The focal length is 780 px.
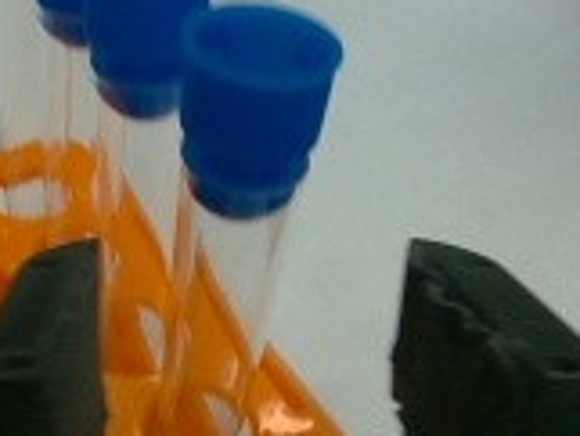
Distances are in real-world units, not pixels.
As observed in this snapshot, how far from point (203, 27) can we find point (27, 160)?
81mm

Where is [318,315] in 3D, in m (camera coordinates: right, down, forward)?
(0.007, 0.026, 0.213)

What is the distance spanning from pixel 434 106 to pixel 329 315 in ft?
0.363

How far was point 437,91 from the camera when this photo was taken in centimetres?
30.0

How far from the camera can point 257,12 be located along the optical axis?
87 mm

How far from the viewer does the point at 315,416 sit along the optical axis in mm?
132

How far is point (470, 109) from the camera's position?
295 millimetres

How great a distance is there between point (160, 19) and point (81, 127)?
0.042 meters

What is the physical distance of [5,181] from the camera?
0.520 ft

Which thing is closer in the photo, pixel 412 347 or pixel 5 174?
pixel 412 347

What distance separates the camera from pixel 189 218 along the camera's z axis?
0.307ft

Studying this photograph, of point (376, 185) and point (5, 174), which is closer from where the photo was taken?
point (5, 174)

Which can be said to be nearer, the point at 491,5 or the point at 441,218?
the point at 441,218

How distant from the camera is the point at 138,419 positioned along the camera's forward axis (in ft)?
0.412

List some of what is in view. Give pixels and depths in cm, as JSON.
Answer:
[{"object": "tubes", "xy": [232, 185], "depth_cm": 8.7}]

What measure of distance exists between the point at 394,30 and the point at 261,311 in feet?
0.788

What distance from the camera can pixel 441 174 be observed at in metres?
0.265

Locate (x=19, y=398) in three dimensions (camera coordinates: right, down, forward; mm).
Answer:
(-25, 17, 69)
